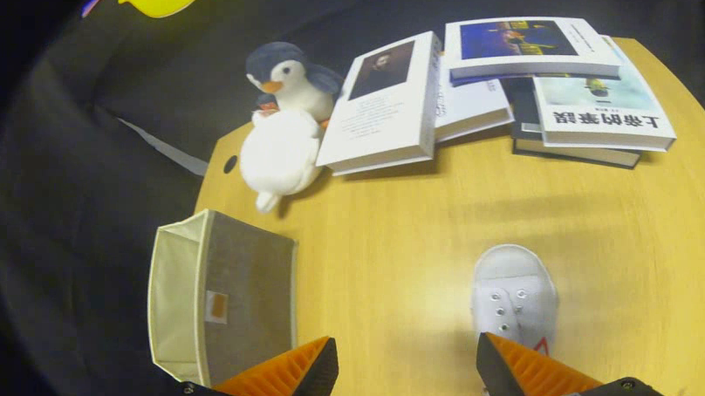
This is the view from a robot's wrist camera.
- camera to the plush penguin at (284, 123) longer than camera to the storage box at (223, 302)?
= yes
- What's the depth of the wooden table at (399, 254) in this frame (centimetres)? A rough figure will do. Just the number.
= 35
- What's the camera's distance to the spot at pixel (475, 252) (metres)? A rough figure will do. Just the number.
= 0.30
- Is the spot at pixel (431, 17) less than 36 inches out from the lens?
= yes
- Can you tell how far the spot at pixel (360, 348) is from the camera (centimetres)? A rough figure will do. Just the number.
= 32
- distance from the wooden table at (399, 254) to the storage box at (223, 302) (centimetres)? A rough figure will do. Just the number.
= 23
